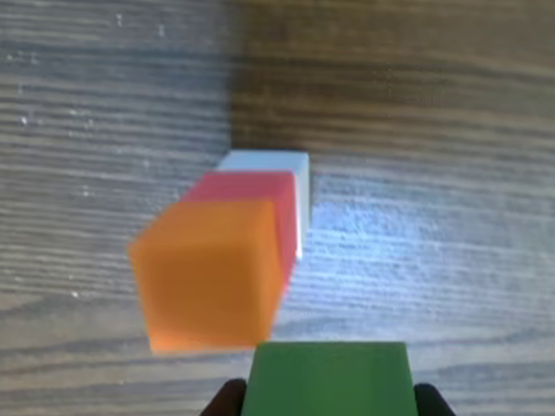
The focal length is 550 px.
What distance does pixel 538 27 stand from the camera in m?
0.160

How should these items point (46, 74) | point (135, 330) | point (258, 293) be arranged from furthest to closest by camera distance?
point (135, 330)
point (46, 74)
point (258, 293)

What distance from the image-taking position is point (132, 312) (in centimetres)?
21.5

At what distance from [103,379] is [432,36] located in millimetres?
180

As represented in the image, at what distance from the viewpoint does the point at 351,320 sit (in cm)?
20.2

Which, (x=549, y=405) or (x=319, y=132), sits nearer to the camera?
(x=319, y=132)

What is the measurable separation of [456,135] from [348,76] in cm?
3.9

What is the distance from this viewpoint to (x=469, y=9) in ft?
0.528

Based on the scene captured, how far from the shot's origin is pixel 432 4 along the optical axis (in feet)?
0.533

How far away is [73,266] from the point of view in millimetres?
211

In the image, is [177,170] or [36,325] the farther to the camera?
[36,325]

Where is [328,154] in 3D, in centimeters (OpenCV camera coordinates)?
(1.7, -1.8, 18.2)

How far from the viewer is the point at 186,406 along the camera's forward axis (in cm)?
22.7

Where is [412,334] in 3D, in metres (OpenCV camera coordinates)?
(0.051, 0.047, 0.200)

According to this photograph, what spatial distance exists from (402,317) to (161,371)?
0.098m

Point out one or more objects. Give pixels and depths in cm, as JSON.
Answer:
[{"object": "green cube", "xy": [326, 411], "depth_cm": 8.2}, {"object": "white cube", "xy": [272, 167], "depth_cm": 16.4}, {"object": "orange cube", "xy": [206, 272], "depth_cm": 11.6}]

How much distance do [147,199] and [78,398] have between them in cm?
9.6

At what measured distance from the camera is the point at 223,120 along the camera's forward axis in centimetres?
18.4
